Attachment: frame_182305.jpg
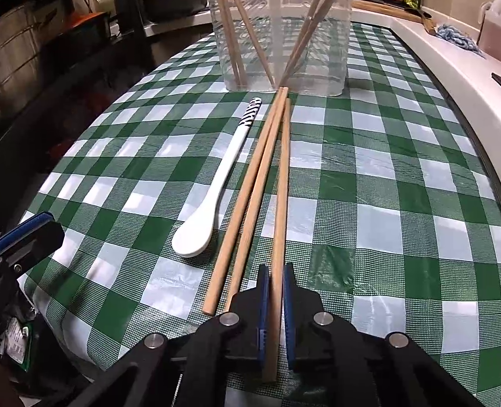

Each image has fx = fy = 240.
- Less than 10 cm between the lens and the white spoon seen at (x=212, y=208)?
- nope
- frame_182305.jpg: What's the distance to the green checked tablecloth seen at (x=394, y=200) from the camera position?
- 14.7 cm
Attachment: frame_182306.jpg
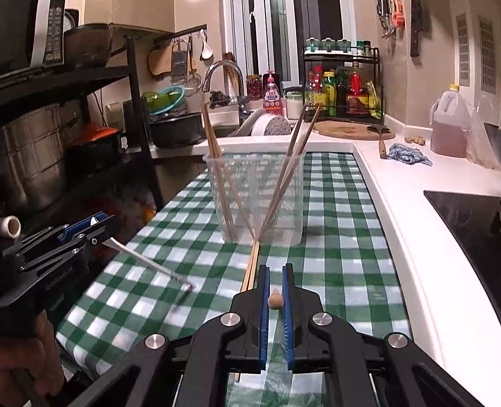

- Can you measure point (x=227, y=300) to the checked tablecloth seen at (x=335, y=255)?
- 18.0 cm
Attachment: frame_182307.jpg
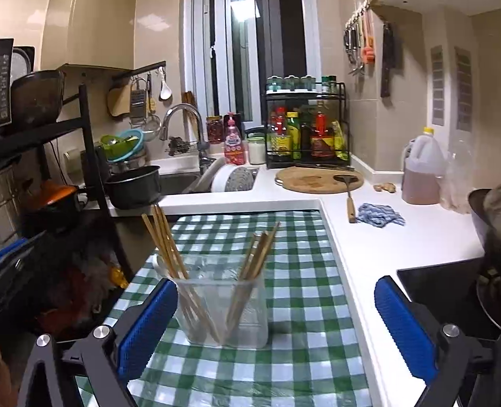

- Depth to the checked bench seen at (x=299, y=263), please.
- 54.9 cm
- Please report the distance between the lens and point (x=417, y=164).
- 62.3 cm
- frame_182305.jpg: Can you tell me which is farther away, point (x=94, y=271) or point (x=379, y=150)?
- point (x=379, y=150)
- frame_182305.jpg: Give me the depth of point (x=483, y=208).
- 12.8 cm
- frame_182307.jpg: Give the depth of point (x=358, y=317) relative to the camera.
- 31.8 cm
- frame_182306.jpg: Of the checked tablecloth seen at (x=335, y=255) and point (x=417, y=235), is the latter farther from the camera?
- nope
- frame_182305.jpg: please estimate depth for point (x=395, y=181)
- 15.7 cm
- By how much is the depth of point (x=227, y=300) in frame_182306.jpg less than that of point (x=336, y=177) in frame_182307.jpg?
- 56.3 cm
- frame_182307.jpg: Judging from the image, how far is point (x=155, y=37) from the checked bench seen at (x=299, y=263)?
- 145.4 cm
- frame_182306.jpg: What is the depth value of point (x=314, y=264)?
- 35.1 cm
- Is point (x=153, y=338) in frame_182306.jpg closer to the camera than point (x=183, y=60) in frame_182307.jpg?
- yep
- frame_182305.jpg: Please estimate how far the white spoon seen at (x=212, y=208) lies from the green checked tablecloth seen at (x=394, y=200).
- 12.4 cm
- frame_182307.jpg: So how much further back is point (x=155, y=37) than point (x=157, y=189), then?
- 24.9 cm
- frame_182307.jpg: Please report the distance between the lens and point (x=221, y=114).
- 137.2 cm
